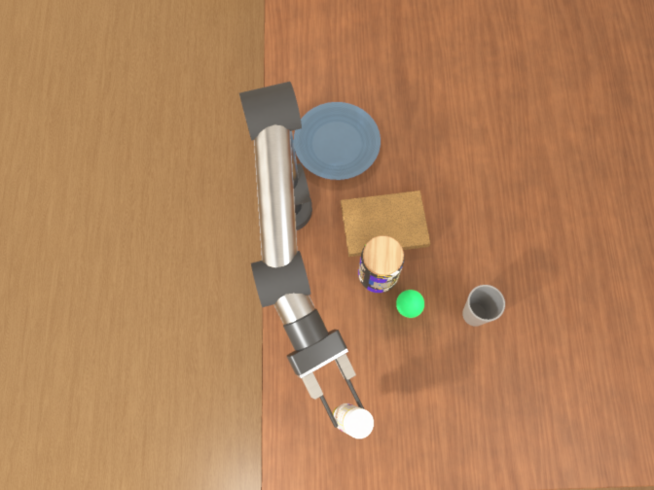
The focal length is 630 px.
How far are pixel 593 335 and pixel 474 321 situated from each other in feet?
0.86

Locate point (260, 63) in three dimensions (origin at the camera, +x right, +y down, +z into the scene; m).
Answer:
(-0.251, -0.686, 2.384)

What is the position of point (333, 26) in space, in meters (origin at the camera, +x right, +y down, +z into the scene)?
(0.016, -0.528, 1.519)

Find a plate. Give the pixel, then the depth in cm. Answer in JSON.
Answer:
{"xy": [337, 141], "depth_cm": 141.6}

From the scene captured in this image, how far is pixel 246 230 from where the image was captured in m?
2.17

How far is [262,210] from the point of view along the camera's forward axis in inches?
40.50

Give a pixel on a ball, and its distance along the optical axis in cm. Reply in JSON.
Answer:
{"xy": [410, 303], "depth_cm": 124.3}

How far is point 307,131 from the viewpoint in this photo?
1.42 metres

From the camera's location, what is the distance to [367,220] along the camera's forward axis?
133.6cm

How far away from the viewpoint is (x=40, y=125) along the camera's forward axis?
230.1 centimetres

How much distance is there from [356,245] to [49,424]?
1.26 meters

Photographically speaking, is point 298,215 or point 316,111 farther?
point 316,111

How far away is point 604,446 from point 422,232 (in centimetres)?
54.9

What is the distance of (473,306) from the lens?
1.29 metres

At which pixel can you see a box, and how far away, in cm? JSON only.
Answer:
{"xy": [385, 220], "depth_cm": 133.6}

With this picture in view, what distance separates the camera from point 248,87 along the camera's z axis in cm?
235.2

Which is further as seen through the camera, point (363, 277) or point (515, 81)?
point (515, 81)

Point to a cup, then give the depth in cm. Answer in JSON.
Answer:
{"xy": [484, 305], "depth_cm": 128.4}

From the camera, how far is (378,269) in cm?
118.1

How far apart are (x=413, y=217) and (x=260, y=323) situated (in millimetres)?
890
